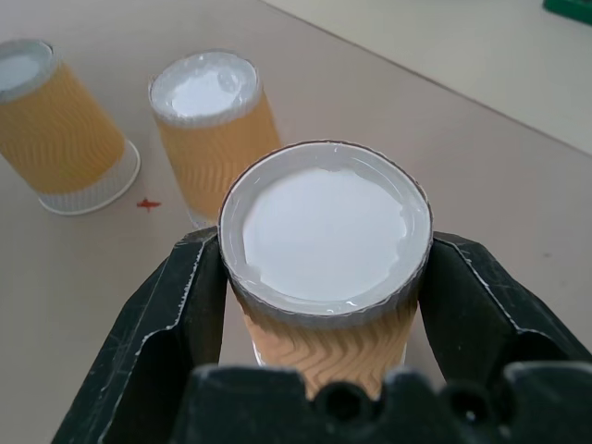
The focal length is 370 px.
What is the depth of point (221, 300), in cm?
9.1
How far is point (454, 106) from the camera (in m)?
0.279
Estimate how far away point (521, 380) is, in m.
0.054
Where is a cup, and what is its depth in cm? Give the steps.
Position in the image: (326, 224)
Edges: (220, 244), (417, 289)
Apparent size = sqrt((417 - 220)**2 + (289 - 244)**2) = 202 px
Actual size ~ 4.7 cm
Distance = focal length * actual size / apparent size = 370 * 4.7 / 202 = 8.6 cm
